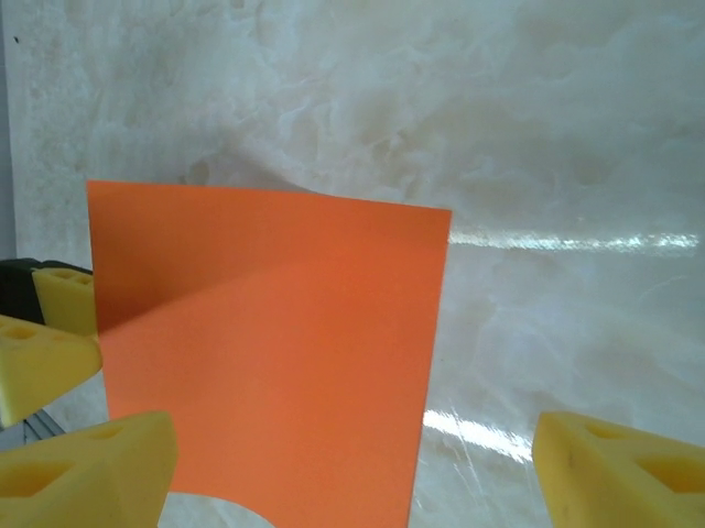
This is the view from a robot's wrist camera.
From the camera's point of view, how much farther is the surface at 311,84 than the surface at 100,462 in metres? No need to be exact.
Answer: 0.14 m
How far is the surface at 317,309 from me, looking through this camera in metres? No need to be exact.
Answer: 0.20 m
Please report the distance between the lens and the surface at 576,164. [metres] No need to be exact.
Answer: 0.13 m
Could you estimate how far the surface at 615,107 is from the camera in metres? No need to be exact.
Answer: 0.12 m
How far is the surface at 678,239 from where the picture was taken in metres? No need to be exact.
Answer: 0.12 m
At what distance from the camera does the surface at 120,292 appear in metres? No need to be exact.
Answer: 0.21 m
Calculate the distance from the surface at 678,239 to the surface at 317,309. [metres] No need to be exact.
Answer: 0.13 m
